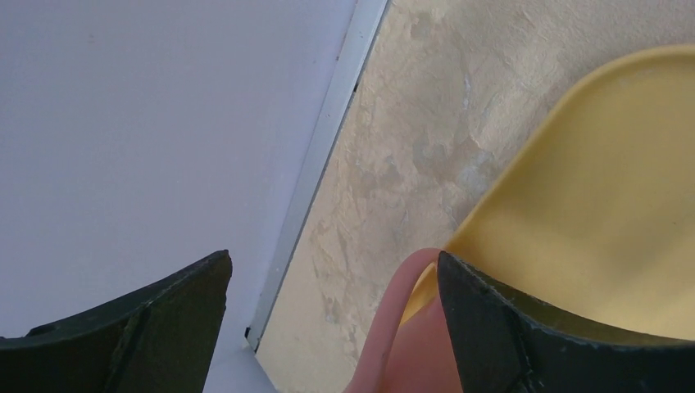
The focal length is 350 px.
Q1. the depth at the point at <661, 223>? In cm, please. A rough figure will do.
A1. About 12 cm from the camera.

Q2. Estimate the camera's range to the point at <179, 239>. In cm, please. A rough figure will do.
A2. About 26 cm from the camera.

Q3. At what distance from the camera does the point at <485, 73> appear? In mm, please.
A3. The camera is 156 mm from the point at <485, 73>.

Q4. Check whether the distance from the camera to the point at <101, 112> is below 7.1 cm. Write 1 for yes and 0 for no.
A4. 0

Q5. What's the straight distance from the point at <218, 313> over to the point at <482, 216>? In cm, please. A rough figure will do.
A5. My estimate is 12 cm.

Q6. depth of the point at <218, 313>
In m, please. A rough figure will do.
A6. The depth is 0.13 m.

